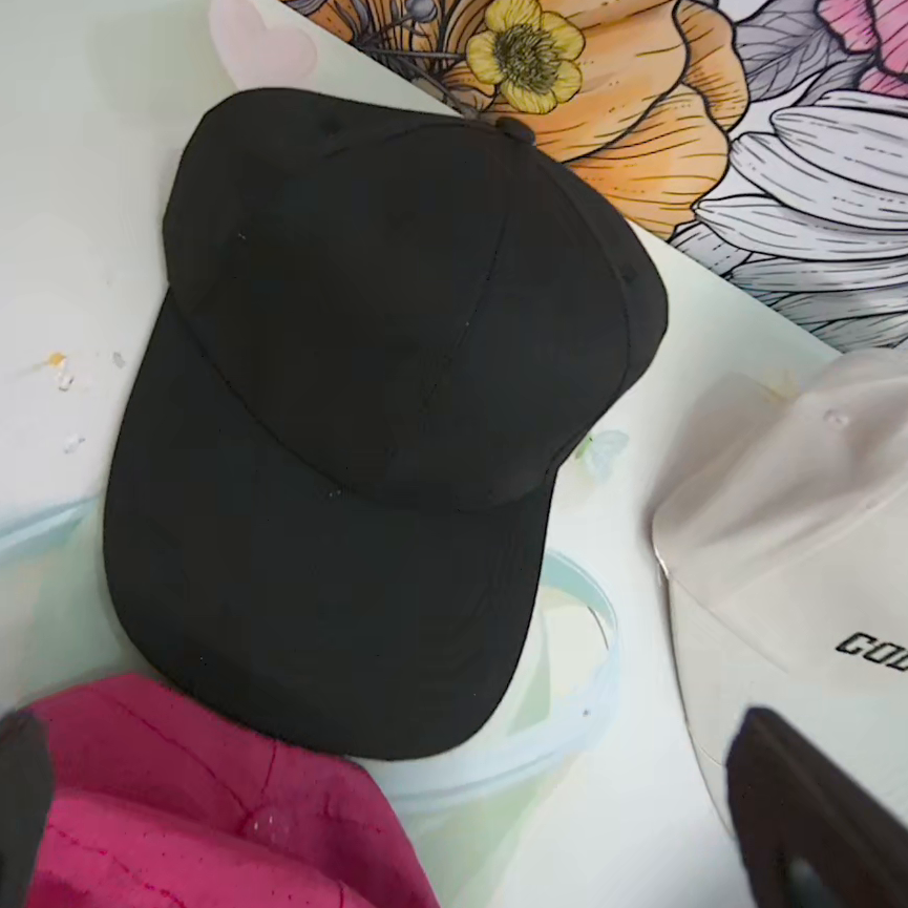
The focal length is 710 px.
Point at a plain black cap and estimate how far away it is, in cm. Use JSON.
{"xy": [408, 322], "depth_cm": 22.5}
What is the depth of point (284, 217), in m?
0.235
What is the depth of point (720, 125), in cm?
33.3
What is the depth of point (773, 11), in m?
0.279
